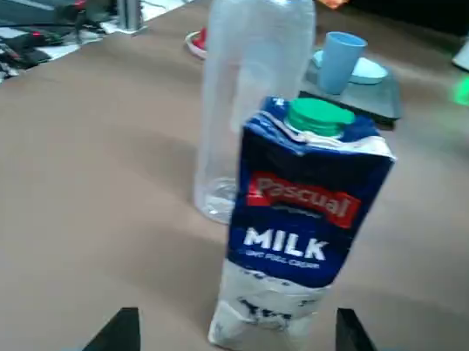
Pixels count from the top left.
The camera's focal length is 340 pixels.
Question: If the end effector travels 0.02 m straight along where it's pointed, does it stop short of the green cap? Reply YES or NO.
Answer: YES

Question: From the wrist cam's point of view, where is the green cap relative to the gripper's aim, horizontally and vertically?
Answer: Right 0.038 m / up 0.093 m

